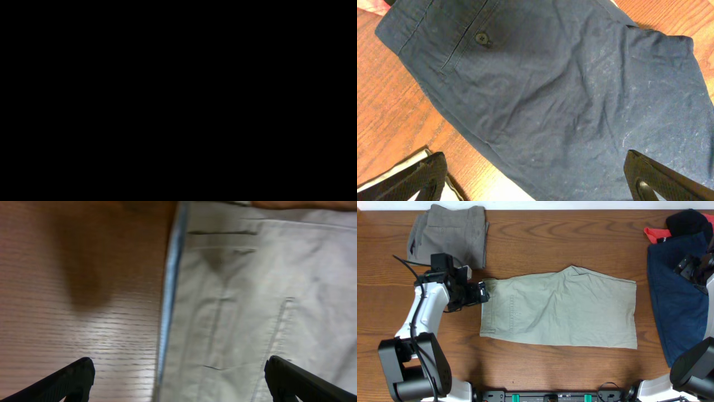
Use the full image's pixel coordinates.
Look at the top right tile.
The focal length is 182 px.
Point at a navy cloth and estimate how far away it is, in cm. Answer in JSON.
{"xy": [569, 83], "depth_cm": 24.8}
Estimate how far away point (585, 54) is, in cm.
24.4
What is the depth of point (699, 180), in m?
0.263
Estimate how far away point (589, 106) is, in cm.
25.0
